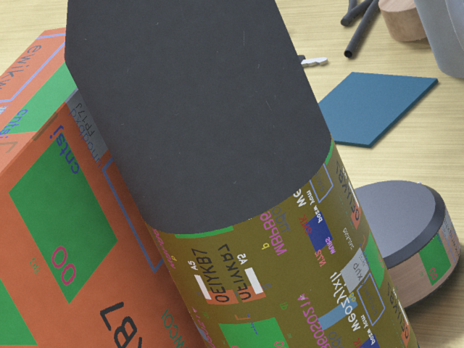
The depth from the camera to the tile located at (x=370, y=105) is 1.004 m.
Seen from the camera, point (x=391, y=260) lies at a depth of 0.791 m.
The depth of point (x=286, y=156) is 0.627 m.
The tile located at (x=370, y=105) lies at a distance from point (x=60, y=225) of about 0.403 m.
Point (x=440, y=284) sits 0.807 m from the camera.
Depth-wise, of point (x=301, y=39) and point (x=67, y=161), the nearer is point (x=67, y=161).
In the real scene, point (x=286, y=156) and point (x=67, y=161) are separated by 0.092 m, point to point.
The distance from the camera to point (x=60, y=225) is 0.641 m.
